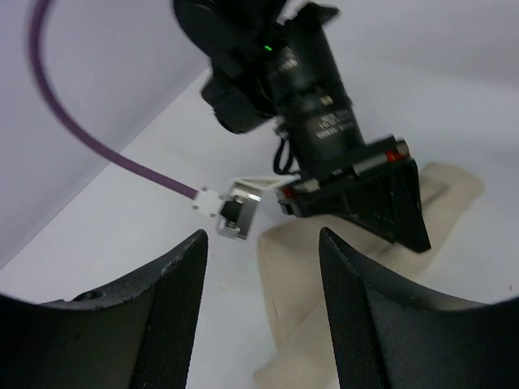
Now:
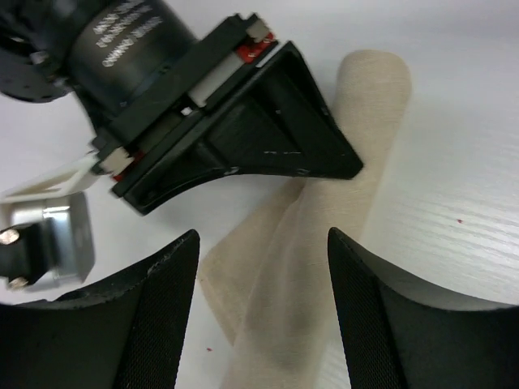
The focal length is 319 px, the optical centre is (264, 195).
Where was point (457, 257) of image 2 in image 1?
hidden
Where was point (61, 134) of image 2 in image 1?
[213, 162]
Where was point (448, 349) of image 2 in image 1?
on the gripper
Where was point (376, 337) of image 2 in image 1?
on the gripper
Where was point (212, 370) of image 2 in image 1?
[293, 350]
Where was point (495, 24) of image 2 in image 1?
out of view
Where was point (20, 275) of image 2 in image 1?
moved
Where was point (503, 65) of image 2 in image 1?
out of view
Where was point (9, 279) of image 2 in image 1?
moved
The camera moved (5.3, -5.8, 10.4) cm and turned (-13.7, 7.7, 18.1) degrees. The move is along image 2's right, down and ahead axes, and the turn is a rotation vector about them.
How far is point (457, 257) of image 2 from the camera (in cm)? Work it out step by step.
Match in image 1: hidden, so can't triangulate
Estimated depth ≈ 17.4 cm
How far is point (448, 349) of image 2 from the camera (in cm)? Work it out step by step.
Match in image 1: it moves with the camera, so can't triangulate
Estimated depth ≈ 5.4 cm
